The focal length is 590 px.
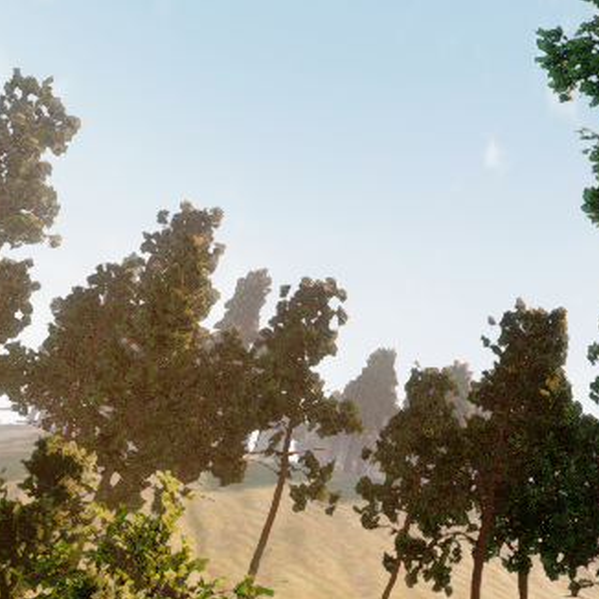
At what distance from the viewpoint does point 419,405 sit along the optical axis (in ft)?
142

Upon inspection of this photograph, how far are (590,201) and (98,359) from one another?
4689cm

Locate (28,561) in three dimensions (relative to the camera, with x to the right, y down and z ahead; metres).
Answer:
(-11.67, 11.59, 26.42)

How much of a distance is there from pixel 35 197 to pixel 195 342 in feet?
135

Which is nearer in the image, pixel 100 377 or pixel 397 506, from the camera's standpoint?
pixel 397 506

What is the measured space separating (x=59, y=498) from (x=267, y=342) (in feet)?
79.3

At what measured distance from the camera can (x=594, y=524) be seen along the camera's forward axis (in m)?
39.7

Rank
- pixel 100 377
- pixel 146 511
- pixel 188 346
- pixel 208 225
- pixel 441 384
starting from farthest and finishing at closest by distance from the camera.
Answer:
1. pixel 146 511
2. pixel 208 225
3. pixel 188 346
4. pixel 100 377
5. pixel 441 384

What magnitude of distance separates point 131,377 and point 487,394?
96.2ft

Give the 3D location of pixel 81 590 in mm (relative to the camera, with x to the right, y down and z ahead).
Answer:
(-5919, 8135, 16480)

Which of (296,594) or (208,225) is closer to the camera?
(296,594)

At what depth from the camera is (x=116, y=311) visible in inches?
2274

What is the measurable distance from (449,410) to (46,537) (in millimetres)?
26980

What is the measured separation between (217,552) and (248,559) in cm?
394

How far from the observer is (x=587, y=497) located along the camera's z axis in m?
40.6

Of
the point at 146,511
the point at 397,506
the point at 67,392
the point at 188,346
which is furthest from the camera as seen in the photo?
the point at 146,511

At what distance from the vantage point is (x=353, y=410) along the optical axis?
151 ft

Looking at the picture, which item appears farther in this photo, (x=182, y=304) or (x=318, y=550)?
(x=318, y=550)

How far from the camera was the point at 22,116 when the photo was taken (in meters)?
78.8

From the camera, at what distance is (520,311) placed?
1303 inches

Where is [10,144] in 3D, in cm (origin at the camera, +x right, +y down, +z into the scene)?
(-3497, -1859, 7837)

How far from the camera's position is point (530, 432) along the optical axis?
88.0ft

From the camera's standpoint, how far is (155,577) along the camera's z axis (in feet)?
67.3
